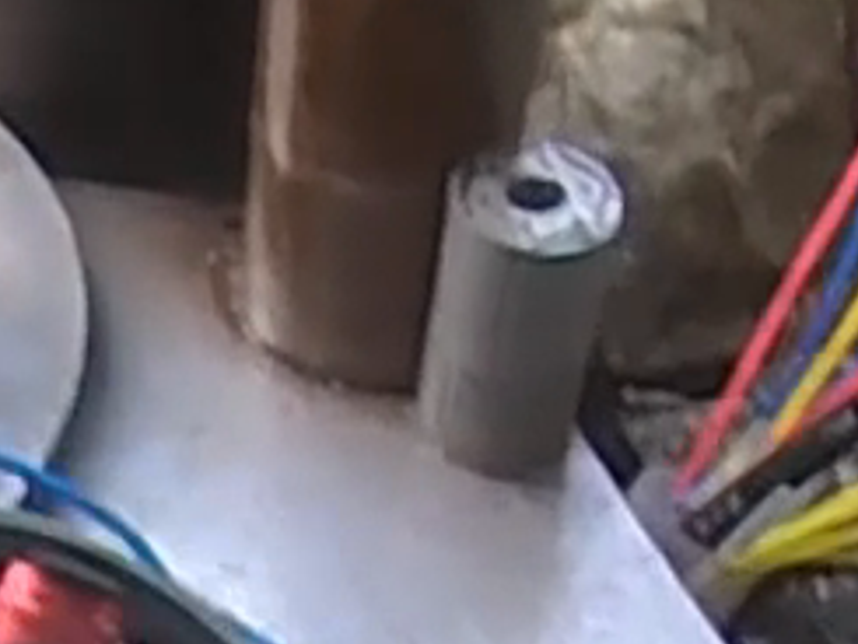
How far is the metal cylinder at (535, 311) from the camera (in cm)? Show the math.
Opposite edges: (552, 141), (499, 480)
Real span ≈ 8.0 cm
Apparent span = sqrt((552 - 499)^2 + (480 - 141)^2) = 343 px
Focal length ≈ 2210 px
Depth = focal length * real span / apparent span = 2210 * 8.0 / 343 = 51.5 cm
